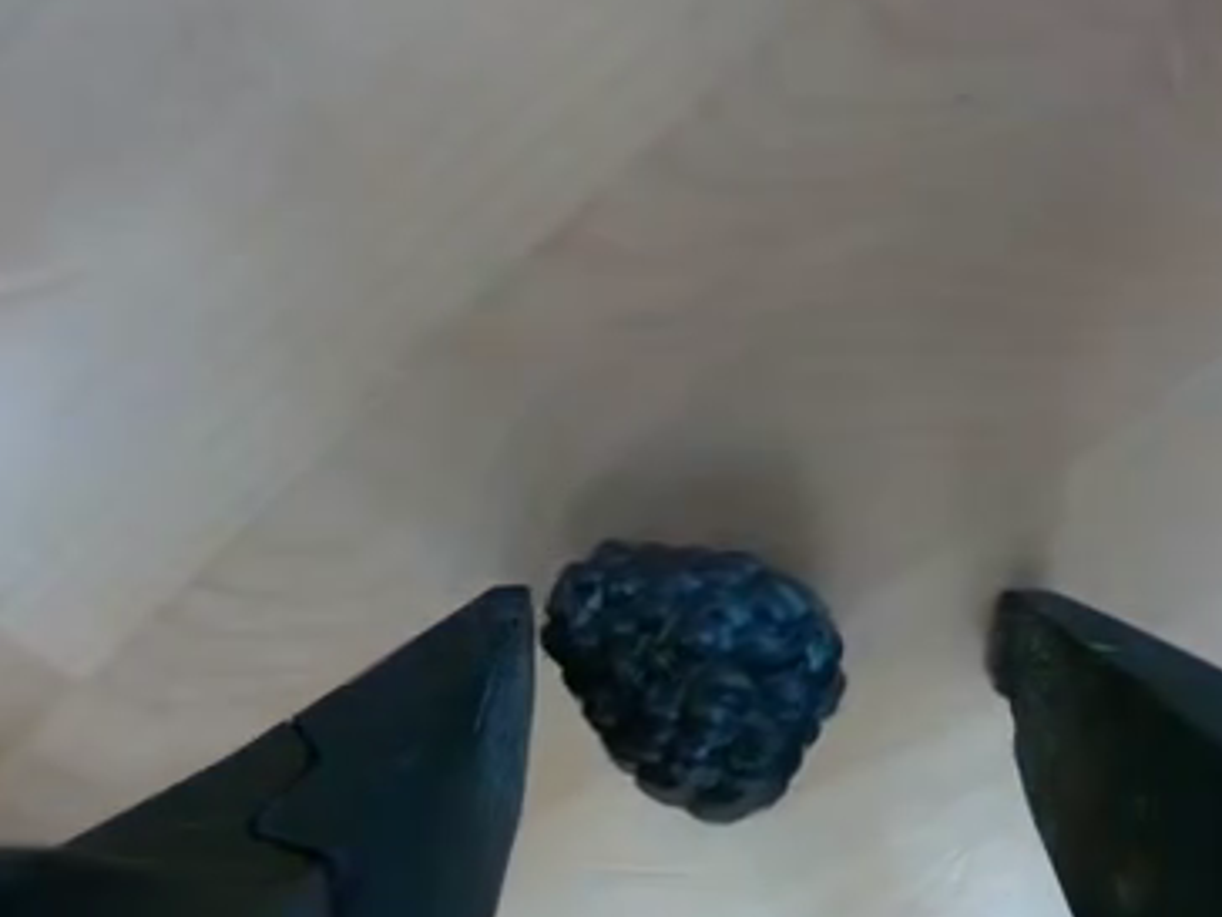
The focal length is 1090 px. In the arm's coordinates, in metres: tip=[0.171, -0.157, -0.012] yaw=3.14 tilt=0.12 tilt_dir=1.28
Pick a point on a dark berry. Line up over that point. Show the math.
Dark berry: pixel (696, 676)
Where the gripper would land: (742, 630)
Error right in the image ≈ -0.005 m
Error up in the image ≈ -0.001 m
Image right, in the arm's axes = (cos(yaw), sin(yaw)) = (cos(3.14), sin(3.14)) = (-1.000, 0.002)
Image up, in the arm's axes = (-sin(yaw), cos(yaw)) = (-0.002, -1.000)
Move = error right · image right + error up · image up = -0.005 · (-1.000, 0.002) + (-0.001) · (-0.002, -1.000) = (0.005, 0.001) m
Target = tip + move = (0.171, -0.157) + (0.005, 0.001) = (0.176, -0.156) m
Length of the move = √(0.005² + 0.001²) = 0.005 m
Lined up before moving (within 0.02 m)? 0.005 < 0.02, so yes
